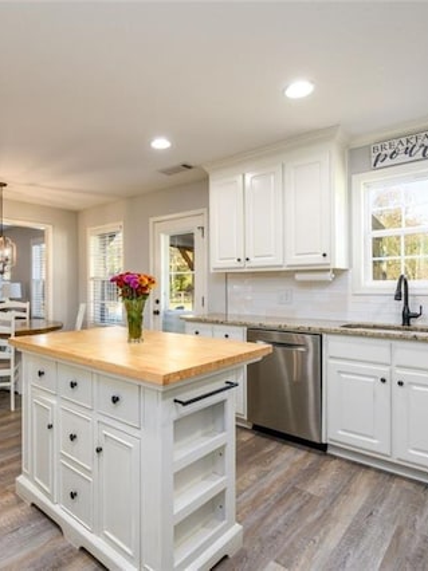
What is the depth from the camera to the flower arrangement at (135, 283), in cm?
205.7
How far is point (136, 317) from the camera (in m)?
2.094
